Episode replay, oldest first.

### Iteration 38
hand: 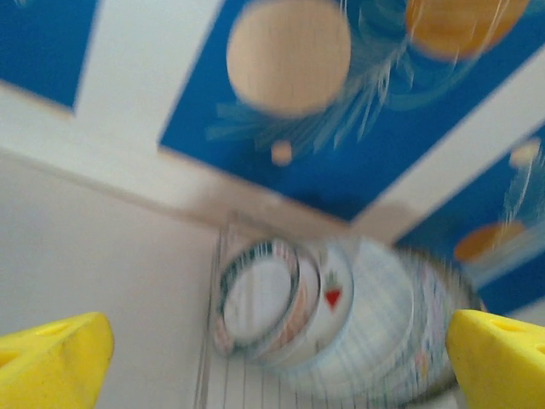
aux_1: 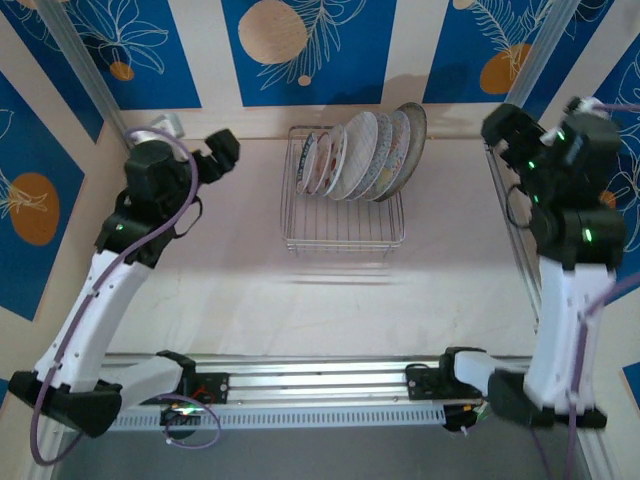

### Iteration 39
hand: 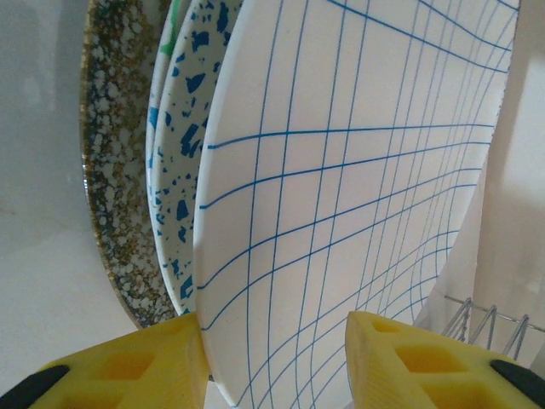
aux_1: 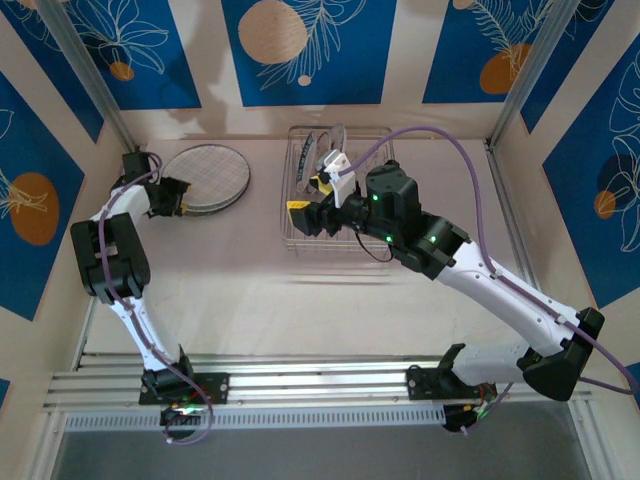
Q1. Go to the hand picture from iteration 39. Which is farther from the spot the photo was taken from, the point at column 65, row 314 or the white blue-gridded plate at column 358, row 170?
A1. The white blue-gridded plate at column 358, row 170

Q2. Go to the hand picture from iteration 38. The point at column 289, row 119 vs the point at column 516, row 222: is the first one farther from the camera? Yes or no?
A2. No

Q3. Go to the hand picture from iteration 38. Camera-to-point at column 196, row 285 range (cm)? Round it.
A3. About 56 cm

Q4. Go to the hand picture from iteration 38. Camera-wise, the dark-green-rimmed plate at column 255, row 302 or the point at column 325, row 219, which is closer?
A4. The dark-green-rimmed plate at column 255, row 302

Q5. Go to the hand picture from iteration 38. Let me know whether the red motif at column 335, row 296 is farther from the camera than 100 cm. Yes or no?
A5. No

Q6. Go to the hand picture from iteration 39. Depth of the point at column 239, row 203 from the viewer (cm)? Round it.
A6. About 9 cm

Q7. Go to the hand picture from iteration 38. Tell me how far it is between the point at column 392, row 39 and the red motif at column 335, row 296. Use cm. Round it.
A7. About 36 cm

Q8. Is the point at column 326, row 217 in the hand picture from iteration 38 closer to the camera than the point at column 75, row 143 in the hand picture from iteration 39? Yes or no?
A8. No

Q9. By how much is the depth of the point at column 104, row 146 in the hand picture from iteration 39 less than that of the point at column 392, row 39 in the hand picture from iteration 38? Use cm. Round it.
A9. 36 cm

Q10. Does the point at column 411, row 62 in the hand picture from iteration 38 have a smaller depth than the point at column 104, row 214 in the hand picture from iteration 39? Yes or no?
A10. No

